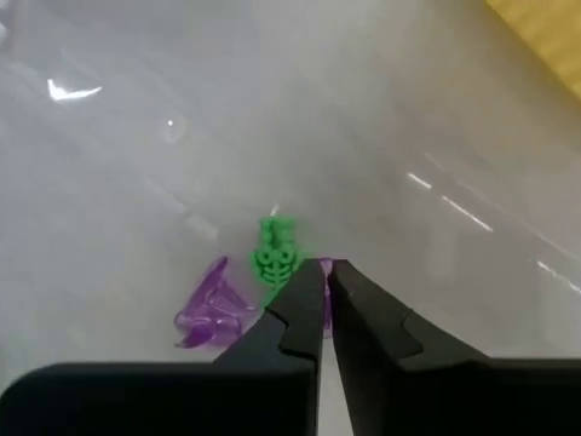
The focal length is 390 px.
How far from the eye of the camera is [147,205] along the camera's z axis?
0.465 feet

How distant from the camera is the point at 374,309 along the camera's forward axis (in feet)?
0.250

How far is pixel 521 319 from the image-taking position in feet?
0.405

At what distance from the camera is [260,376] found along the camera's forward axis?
0.035 metres

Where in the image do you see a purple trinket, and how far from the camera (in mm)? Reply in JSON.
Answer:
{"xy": [216, 308], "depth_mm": 136}

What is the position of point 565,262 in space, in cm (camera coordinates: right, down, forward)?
(8.6, 1.4, 12.0)

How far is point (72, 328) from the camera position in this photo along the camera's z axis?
149mm

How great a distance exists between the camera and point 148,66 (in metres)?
0.139

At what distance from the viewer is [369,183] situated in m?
0.129

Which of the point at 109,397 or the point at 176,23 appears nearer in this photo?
the point at 109,397

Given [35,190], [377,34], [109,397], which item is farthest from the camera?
[35,190]

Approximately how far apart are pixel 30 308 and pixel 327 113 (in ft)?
0.436

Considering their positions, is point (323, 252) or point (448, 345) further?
point (323, 252)

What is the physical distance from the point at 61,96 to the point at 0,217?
0.052 m

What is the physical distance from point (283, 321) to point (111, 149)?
106mm

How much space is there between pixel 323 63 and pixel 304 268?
71 millimetres

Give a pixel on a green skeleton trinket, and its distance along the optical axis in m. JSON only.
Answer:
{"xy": [272, 250], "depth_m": 0.128}

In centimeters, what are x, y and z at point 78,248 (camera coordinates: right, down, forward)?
(-7.9, 1.1, 14.7)

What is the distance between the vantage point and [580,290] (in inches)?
4.73
